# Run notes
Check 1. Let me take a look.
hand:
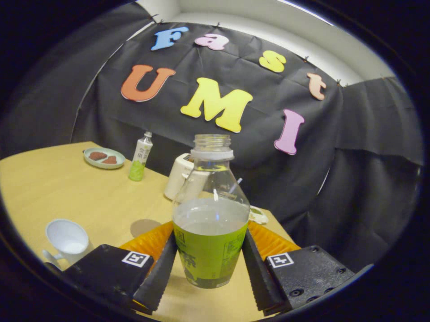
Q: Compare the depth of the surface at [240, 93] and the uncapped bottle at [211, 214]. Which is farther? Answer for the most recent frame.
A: surface at [240, 93]
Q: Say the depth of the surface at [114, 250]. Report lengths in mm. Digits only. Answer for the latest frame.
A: 59
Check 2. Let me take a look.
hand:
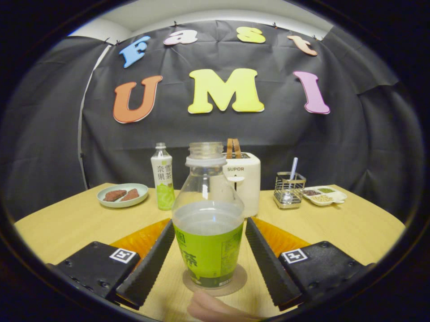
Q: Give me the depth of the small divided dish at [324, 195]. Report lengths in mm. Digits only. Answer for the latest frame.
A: 379
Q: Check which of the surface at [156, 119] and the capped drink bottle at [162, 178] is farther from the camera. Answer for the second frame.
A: surface at [156, 119]
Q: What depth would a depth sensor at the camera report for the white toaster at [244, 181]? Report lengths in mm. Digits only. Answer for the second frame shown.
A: 317
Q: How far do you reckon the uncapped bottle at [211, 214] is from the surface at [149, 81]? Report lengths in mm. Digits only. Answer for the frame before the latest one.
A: 878
